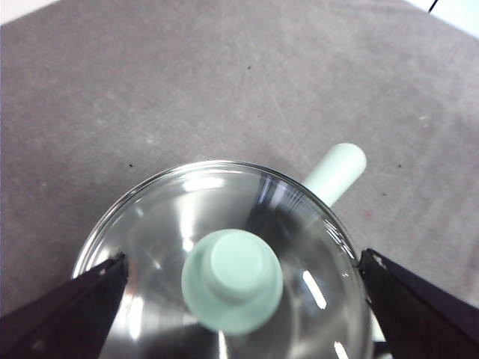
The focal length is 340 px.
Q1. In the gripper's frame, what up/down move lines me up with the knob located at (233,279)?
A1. Down: 0.021 m

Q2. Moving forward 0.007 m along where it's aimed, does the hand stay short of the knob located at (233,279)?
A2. Yes

